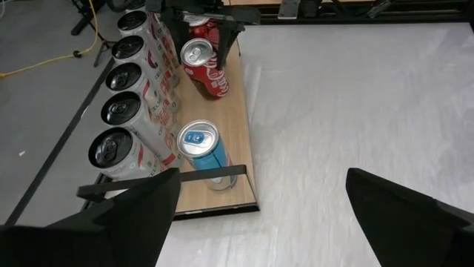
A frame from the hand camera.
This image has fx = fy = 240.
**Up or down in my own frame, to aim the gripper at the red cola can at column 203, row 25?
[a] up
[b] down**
a

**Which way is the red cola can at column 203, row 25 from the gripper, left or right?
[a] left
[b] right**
a

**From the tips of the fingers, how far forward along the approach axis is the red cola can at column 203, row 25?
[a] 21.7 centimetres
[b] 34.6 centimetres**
b

